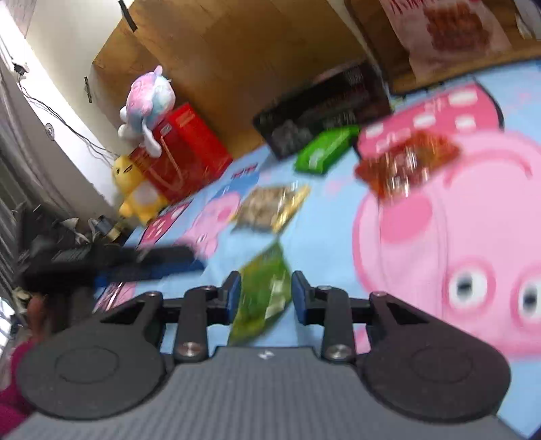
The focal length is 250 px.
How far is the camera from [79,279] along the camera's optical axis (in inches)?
6.07

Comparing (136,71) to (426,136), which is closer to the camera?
(426,136)

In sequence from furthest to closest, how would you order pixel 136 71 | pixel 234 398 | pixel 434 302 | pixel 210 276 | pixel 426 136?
pixel 136 71 → pixel 210 276 → pixel 426 136 → pixel 434 302 → pixel 234 398

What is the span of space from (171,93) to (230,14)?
0.236m

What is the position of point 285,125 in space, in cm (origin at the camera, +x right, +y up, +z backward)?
(3.0, 13.9, -35.9)

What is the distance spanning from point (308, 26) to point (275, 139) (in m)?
0.248

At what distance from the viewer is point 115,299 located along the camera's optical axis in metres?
0.409

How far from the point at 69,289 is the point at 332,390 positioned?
0.715 feet

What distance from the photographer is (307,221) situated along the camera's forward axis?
0.233 metres

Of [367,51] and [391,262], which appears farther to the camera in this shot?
[367,51]

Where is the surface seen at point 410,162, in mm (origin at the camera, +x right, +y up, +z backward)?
(123, 47, -184)

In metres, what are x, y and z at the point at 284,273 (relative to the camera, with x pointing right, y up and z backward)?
(0.015, -0.044, -0.195)

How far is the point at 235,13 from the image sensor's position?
378 mm

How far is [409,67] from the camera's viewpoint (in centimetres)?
34.8

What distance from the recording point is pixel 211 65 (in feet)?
1.607

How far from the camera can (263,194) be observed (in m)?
0.293

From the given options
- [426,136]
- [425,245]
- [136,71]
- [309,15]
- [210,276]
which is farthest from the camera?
[136,71]

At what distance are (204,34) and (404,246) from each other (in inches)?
21.92

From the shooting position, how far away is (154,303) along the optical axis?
0.078 m

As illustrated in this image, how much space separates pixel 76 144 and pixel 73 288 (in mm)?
864

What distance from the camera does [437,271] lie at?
116 millimetres

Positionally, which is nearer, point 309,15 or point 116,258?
point 116,258

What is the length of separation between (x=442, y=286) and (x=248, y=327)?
0.404ft
